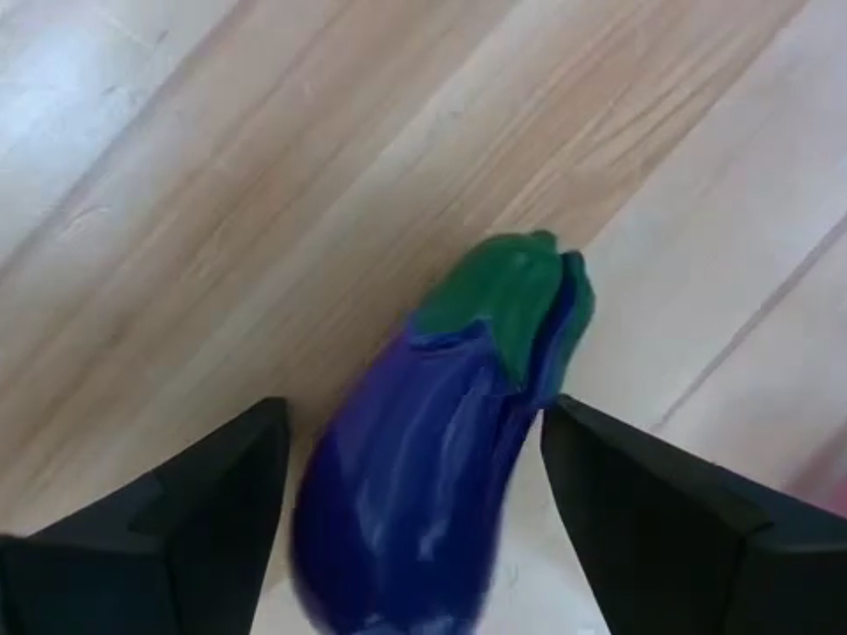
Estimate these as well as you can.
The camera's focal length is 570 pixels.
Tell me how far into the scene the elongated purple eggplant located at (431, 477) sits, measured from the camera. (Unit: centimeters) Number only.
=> 9.0
